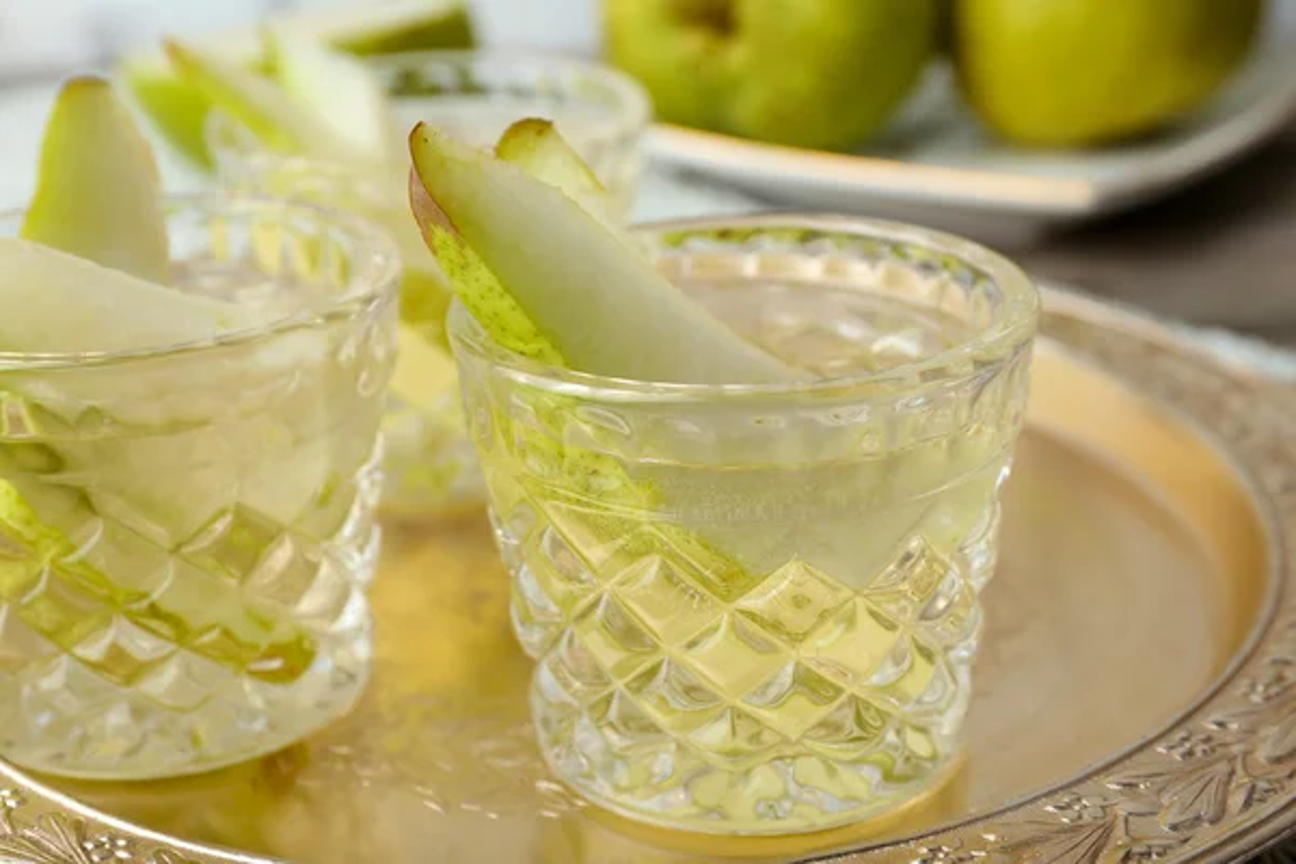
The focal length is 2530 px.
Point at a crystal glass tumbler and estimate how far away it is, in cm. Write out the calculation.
Location: (763, 528)
Edge pixels: (633, 817), (901, 230)
Size in pixels = √((901 - 633)² + (817 - 230)²) = 645 px
True size ≈ 9.1 cm
Distance = focal length × true size / size in pixels = 2530 × 9.1 / 645 = 35.7 cm
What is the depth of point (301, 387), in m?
0.371
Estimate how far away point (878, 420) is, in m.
0.336
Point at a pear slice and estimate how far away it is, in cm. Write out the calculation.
Location: (571, 275)
Edge pixels: (415, 171), (795, 379)
Size in pixels = √((795 - 415)² + (379 - 171)²) = 433 px
True size ≈ 5.9 cm
Distance = focal length × true size / size in pixels = 2530 × 5.9 / 433 = 34.5 cm
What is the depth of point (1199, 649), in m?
0.413
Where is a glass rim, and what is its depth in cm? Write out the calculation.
Location: (832, 385)
Edge pixels: (456, 351), (1035, 290)
Size in pixels = √((1035 - 456)² + (351 - 290)²) = 582 px
True size ≈ 8.1 cm
Distance = focal length × true size / size in pixels = 2530 × 8.1 / 582 = 35.2 cm
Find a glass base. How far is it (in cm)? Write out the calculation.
Location: (791, 808)
Edge pixels: (605, 821), (942, 800)
Size in pixels = √((942 - 605)² + (821 - 800)²) = 338 px
True size ≈ 4.8 cm
Distance = focal length × true size / size in pixels = 2530 × 4.8 / 338 = 35.9 cm
